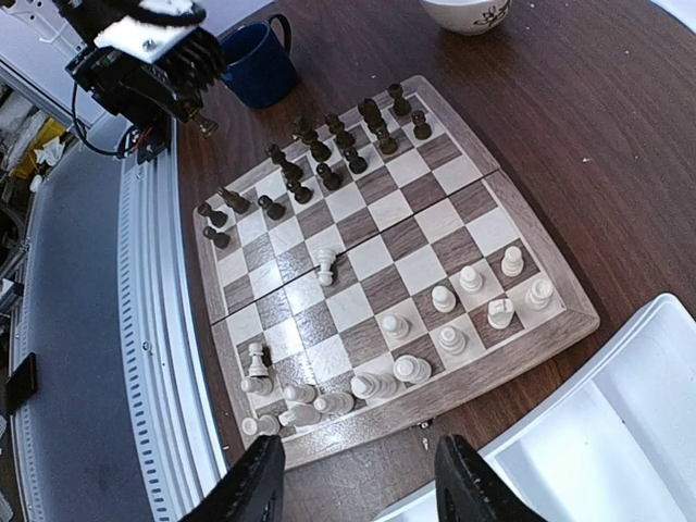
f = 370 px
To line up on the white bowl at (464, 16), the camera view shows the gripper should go up.
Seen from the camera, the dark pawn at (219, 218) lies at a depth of 0.355 meters.
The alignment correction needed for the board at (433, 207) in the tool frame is 0.060 meters to the right and 0.010 meters up.
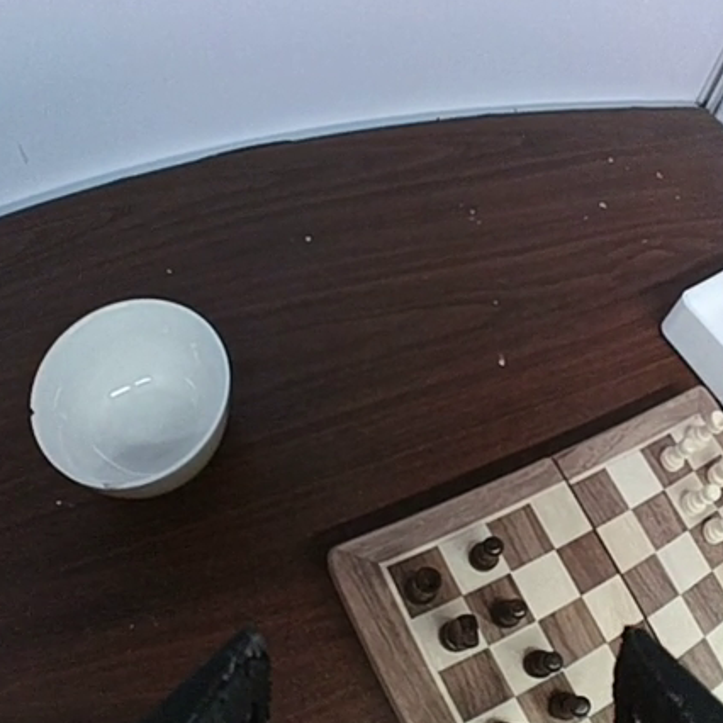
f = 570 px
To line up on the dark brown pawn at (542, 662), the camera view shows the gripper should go down.
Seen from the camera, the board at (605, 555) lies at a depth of 0.306 meters.
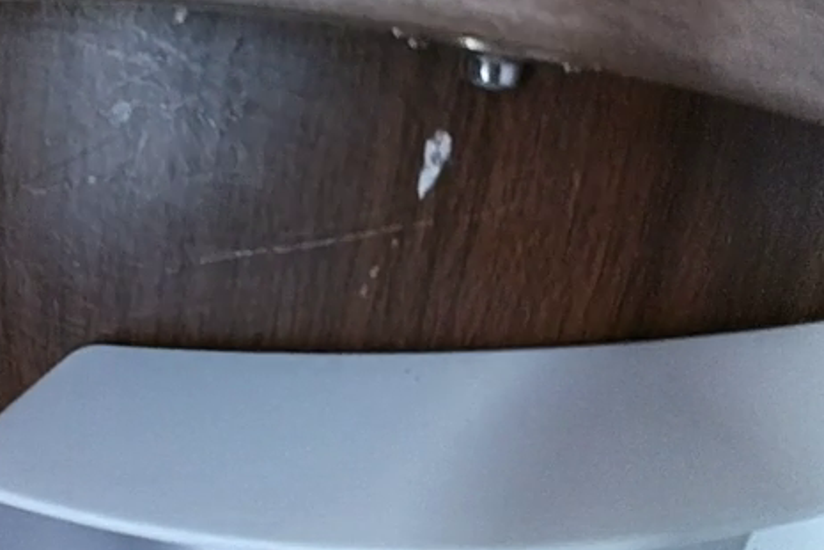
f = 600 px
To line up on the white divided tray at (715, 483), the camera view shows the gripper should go up.
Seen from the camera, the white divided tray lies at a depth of 0.052 meters.
